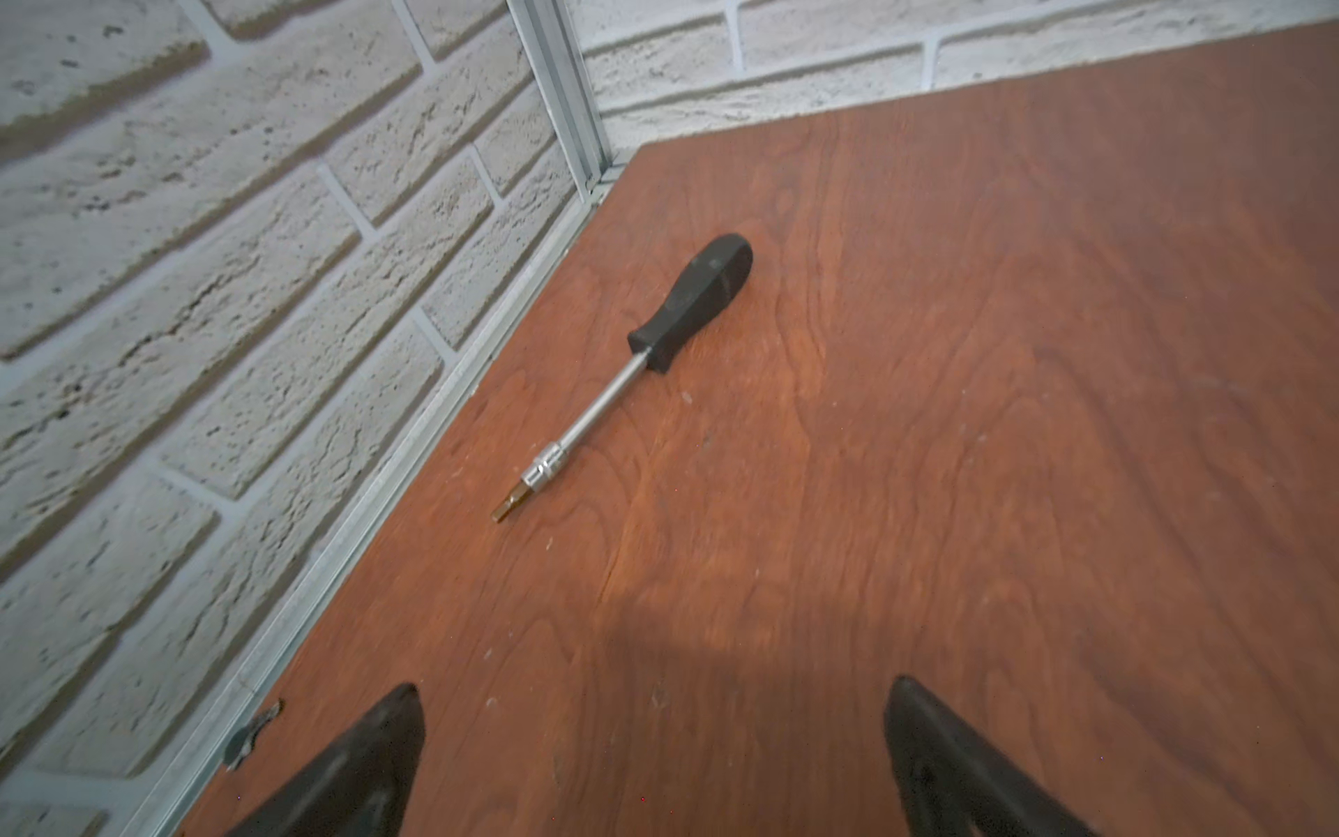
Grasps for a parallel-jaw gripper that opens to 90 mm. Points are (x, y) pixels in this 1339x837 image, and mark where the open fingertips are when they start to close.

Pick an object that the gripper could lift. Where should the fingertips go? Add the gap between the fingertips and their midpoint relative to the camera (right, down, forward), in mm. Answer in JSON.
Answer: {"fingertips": [[616, 367], [663, 392]], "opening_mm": 38, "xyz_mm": [-12, -21, 241]}

